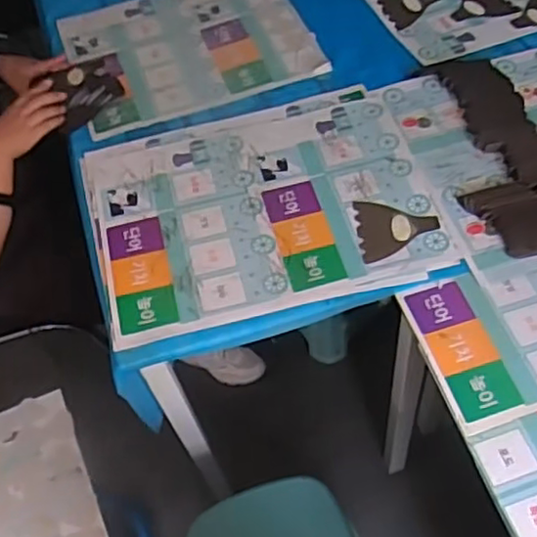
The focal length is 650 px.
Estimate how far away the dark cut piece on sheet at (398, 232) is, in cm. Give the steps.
Endpoints: (356, 228), (440, 228)
Physical size ≈ 12.9 cm
Size in pixels = 440 - 356 = 84 px
Distance = focal length × physical size / size in pixels = 650 × 12.9 / 84 = 99.8 cm
